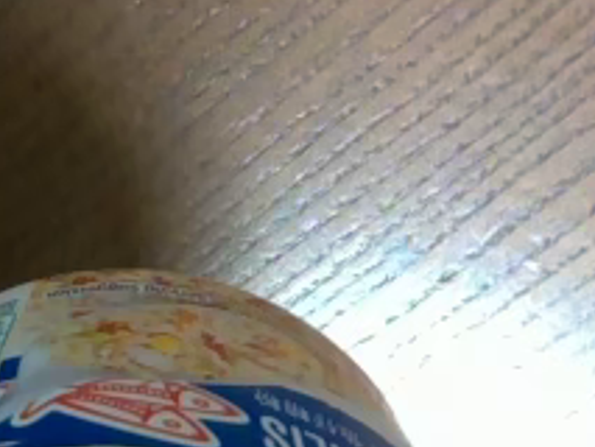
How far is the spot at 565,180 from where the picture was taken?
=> The distance from the camera to the spot at 565,180 is 154mm.
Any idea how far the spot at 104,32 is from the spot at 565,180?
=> The real-world distance between the spot at 104,32 and the spot at 565,180 is approximately 76mm.
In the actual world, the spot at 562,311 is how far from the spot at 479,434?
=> Going straight from the spot at 562,311 to the spot at 479,434 covers 24mm.
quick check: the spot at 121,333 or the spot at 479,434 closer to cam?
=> Of the spot at 479,434 and the spot at 121,333, the one nearer the lens is the spot at 121,333.
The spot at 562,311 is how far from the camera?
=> From where the picture was taken, the spot at 562,311 is about 158mm away.
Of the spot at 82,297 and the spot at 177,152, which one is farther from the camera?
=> Of the spot at 177,152 and the spot at 82,297, the one with the larger depth is the spot at 177,152.
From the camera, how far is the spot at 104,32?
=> The spot at 104,32 is at a depth of 135mm.
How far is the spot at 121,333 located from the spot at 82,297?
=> The spot at 82,297 lies at a distance from the spot at 121,333 of about 10mm.
